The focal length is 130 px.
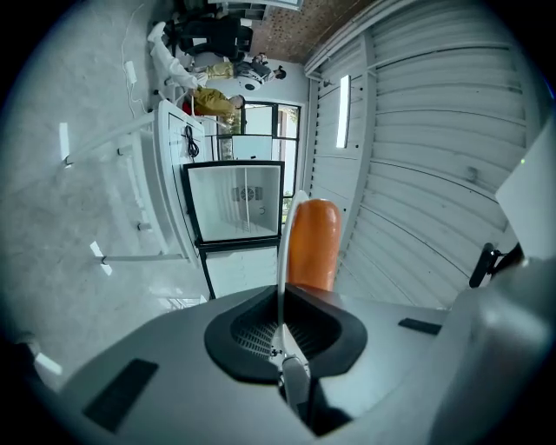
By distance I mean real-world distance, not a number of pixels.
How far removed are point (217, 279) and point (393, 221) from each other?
201.8 centimetres

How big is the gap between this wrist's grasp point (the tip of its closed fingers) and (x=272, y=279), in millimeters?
692

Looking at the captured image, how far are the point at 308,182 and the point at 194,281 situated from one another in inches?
139.90

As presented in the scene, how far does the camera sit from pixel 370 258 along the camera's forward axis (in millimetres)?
1822

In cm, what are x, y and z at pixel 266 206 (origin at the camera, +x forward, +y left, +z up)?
(85.1, 8.3, 9.7)

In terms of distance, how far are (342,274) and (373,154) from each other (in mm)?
2321

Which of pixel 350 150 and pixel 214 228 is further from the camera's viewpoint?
pixel 350 150

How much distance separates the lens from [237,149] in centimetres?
282.1

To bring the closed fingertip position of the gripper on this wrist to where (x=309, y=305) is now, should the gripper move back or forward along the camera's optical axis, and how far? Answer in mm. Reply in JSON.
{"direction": "back", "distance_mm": 37}

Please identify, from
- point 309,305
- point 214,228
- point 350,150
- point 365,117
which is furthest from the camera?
point 350,150

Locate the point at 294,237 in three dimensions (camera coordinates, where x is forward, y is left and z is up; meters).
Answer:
(0.114, -0.013, -0.014)

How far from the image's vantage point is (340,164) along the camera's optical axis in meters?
2.320

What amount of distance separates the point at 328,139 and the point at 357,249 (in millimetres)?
2381

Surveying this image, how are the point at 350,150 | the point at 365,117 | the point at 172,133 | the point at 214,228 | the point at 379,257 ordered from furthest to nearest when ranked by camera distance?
1. the point at 350,150
2. the point at 379,257
3. the point at 365,117
4. the point at 214,228
5. the point at 172,133

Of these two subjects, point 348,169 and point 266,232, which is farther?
point 348,169

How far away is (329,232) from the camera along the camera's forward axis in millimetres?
111

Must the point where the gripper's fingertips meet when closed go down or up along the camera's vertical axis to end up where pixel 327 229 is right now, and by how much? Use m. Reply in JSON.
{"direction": "up", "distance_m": 0.046}

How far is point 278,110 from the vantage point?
2886 millimetres

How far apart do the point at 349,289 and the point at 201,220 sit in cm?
285.3

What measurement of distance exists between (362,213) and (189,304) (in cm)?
283.3

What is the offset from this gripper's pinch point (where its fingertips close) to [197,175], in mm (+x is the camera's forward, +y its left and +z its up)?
(396, 365, 256)

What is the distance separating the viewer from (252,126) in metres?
2.981

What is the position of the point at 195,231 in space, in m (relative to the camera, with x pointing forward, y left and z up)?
(0.620, 0.435, -0.054)

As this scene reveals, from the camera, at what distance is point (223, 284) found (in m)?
0.639

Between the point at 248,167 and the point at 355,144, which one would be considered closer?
the point at 248,167

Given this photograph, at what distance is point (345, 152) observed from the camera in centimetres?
214.2

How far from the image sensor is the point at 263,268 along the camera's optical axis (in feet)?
2.311
